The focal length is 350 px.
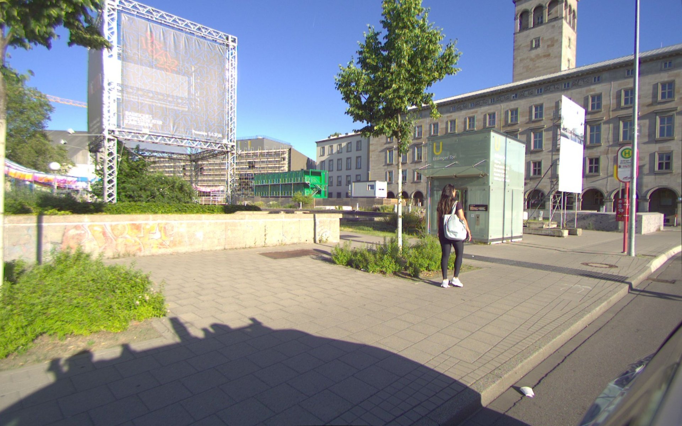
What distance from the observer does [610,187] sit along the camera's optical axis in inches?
1832

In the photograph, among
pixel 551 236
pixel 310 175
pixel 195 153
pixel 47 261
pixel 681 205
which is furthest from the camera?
pixel 310 175

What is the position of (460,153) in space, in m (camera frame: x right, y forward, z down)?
(4.99, 14.16, -2.14)

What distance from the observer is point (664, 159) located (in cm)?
4688

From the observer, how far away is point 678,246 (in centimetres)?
1334

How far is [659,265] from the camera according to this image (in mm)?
9458

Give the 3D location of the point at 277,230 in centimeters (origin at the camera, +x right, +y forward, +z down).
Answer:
(-176, 1054, 62)

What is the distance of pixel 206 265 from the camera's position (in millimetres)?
7162

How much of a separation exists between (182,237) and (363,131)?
5.11 meters

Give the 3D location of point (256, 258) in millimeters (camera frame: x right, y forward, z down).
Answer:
(-1849, 8148, 1095)

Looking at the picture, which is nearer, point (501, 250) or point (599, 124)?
point (501, 250)

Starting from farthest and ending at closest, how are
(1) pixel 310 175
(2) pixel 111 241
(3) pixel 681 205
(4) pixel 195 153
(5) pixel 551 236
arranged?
1. (1) pixel 310 175
2. (3) pixel 681 205
3. (4) pixel 195 153
4. (5) pixel 551 236
5. (2) pixel 111 241

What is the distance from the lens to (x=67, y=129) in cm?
1316

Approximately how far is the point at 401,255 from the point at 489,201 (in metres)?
6.74

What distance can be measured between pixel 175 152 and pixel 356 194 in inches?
1906

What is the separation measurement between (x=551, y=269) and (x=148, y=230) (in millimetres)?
9294

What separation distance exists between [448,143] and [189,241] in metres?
10.6

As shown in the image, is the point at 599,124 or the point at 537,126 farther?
the point at 537,126

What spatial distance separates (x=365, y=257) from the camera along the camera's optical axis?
7.62 meters

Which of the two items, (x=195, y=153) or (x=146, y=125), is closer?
(x=146, y=125)

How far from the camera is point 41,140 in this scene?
56.6 m

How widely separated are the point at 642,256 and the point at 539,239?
4.88m

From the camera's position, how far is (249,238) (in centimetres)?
995
